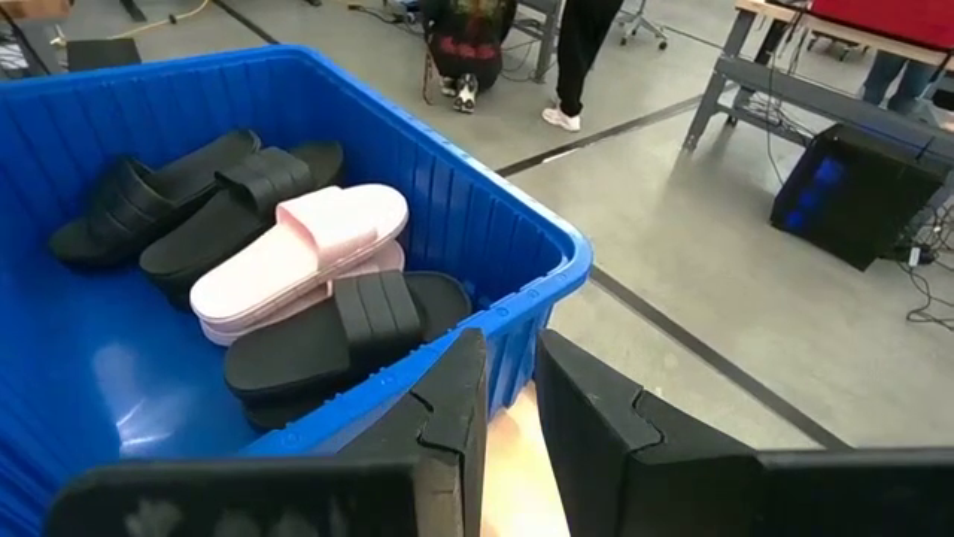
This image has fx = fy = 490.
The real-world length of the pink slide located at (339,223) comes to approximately 25.0 cm.
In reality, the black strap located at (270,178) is 8.7 cm wide.
